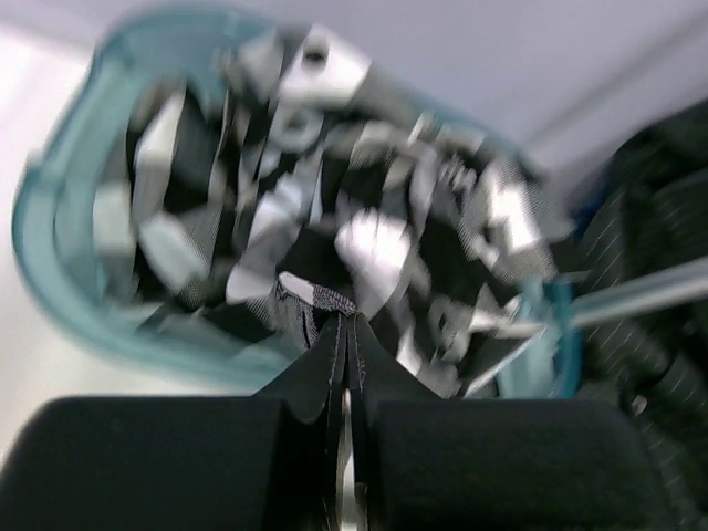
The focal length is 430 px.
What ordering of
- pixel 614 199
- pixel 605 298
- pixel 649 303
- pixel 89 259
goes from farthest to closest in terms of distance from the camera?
pixel 614 199 → pixel 605 298 → pixel 649 303 → pixel 89 259

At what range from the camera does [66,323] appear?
0.195m

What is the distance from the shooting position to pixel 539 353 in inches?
13.26

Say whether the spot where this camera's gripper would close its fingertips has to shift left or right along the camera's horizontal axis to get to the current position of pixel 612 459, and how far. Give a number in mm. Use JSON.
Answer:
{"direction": "right", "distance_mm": 20}

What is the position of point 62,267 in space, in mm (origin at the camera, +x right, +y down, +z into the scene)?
(-138, -1, 201)

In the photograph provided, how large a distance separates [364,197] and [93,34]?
0.967ft

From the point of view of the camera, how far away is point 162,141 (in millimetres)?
257

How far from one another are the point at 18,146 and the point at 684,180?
1.715 ft

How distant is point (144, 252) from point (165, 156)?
5.9 centimetres

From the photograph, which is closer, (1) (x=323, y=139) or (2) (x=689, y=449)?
(1) (x=323, y=139)

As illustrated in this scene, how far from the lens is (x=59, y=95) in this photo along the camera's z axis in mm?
315

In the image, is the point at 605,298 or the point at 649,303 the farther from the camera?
the point at 605,298

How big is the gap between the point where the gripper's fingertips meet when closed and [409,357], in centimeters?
4.6

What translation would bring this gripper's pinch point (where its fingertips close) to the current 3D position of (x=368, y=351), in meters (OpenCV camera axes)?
(0.005, 0.001, -0.044)

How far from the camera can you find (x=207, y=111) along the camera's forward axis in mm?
280

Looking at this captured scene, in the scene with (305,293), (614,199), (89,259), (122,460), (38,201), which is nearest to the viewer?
(122,460)

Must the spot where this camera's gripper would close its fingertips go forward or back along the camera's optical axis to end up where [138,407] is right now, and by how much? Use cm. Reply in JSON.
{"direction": "back", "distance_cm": 11.6}

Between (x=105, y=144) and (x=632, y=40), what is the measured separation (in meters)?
0.387

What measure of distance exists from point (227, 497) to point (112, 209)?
0.269 metres

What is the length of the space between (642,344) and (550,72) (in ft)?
0.808

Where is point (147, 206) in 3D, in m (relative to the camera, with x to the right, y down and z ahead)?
(-0.122, -0.037, 0.252)

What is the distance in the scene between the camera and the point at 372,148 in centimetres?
22.5

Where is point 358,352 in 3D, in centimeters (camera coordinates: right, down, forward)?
(0.1, 2.0, 10.4)

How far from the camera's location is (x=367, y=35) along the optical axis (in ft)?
1.106

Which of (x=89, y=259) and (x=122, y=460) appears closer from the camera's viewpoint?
(x=122, y=460)

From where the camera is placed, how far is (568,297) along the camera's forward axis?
1.149 ft

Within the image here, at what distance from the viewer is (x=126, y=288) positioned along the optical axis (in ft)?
0.821
